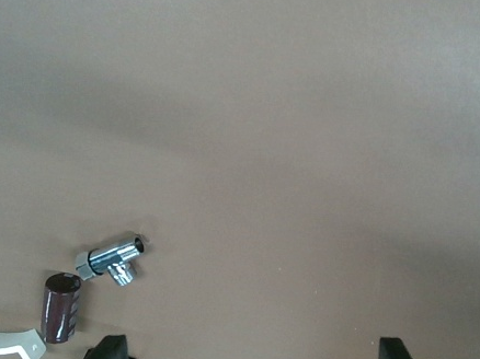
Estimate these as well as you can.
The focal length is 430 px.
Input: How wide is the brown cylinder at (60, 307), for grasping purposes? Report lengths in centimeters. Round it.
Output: The brown cylinder at (60, 307): about 3 centimeters.
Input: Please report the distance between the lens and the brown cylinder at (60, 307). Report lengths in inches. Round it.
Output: Maybe 15 inches.
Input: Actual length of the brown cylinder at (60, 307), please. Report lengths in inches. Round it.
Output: Roughly 3 inches.
